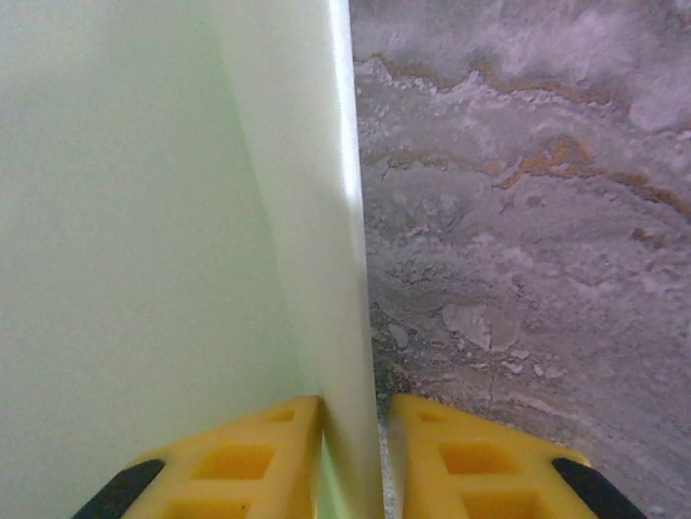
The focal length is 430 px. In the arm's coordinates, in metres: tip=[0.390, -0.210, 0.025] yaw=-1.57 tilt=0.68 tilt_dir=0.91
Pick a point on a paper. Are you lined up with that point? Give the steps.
Paper: at (162, 215)
Going straight down, the gripper lands at: (356, 419)
Offset right in the image ≈ -0.048 m
Offset up in the image ≈ 0.045 m
Image right, in the arm's axes = (cos(yaw), sin(yaw)) = (cos(-1.57), sin(-1.57)) = (0.001, -1.000)
Image up, in the arm's axes = (-sin(yaw), cos(yaw)) = (1.000, 0.001)
Move = offset right * image right + offset up * image up = -0.048 * (0.001, -1.000) + 0.045 * (1.000, 0.001) = (0.045, 0.048) m
Goal = tip + move = (0.390, -0.210) + (0.045, 0.048) = (0.435, -0.162) m
Distance to move = sqrt(0.045^2 + 0.048^2) = 0.066 m
Lined up (within 0.02 m)? 0.066 >= 0.02, so no
